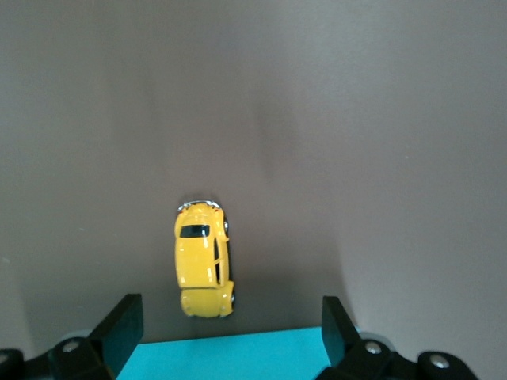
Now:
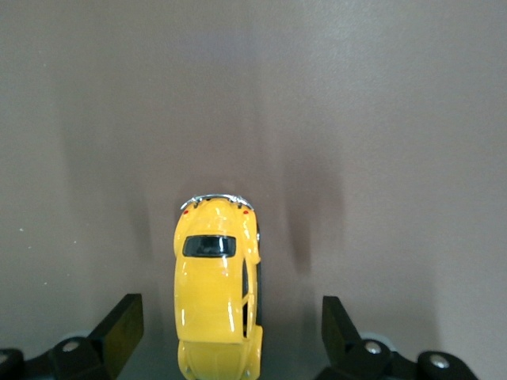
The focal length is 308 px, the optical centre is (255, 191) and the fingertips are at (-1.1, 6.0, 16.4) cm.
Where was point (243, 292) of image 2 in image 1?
[215, 257]
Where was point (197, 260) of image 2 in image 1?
[188, 239]
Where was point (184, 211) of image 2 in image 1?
[180, 212]
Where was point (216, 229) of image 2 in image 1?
[199, 221]
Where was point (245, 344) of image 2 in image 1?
[219, 289]
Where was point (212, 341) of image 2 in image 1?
[198, 284]
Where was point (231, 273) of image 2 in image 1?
[208, 247]
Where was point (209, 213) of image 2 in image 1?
[195, 212]
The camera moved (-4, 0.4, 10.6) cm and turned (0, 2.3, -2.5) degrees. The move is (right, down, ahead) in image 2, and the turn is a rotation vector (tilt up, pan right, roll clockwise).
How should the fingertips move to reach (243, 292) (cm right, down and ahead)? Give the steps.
In image 1: (215, 257)
Lens distortion: small
Without the rotation = (215, 257) rotated by (0, -2.3, 2.5) degrees = (199, 255)
Parallax in x = 199 - 243 = -44 px
Pixels from centre = 199 - 255 = -56 px
Depth = (focal length * move right - pixels from centre * move ahead) / parallax = (308 * (-4) - (-56) * 10.6) / (-44) = (-1232 - (-593.6)) / (-44) = -638.4 / (-44) = 14.5 cm
Right of the camera = (x - centre x) * depth / focal length = (243 - 255) * 14.5 / 308 = -0.6 cm
Down from the camera = (y - centre y) * depth / focal length = (292 - 191) * 14.5 / 308 = 4.8 cm
Offset = (right, down, depth) - fingertips = (-0.6, 4.8, 14.5) - (-1.1, 6.0, 16.4) = (0.5, -1.2, -1.9) cm
Between the fingers? maybe
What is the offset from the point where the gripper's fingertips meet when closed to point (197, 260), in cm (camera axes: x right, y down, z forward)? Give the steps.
In image 1: (188, 239)
Lens distortion: small
Without the rotation = (188, 239) rotated by (0, -2.3, 2.5) degrees = (173, 236)
Parallax in x = 173 - 197 = -24 px
Pixels from centre = 173 - 255 = -82 px
Depth = (focal length * move right - pixels from centre * move ahead) / parallax = (308 * (-4) - (-82) * 10.6) / (-24) = (-1232 - (-869.2)) / (-24) = -362.8 / (-24) = 15.1 cm
Right of the camera = (x - centre x) * depth / focal length = (197 - 255) * 15.1 / 308 = -2.8 cm
Down from the camera = (y - centre y) * depth / focal length = (260 - 191) * 15.1 / 308 = 3.4 cm
Offset = (right, down, depth) - fingertips = (-2.8, 3.4, 15.1) - (-1.1, 6.0, 16.4) = (-1.7, -2.6, -1.3) cm
Between the fingers? no
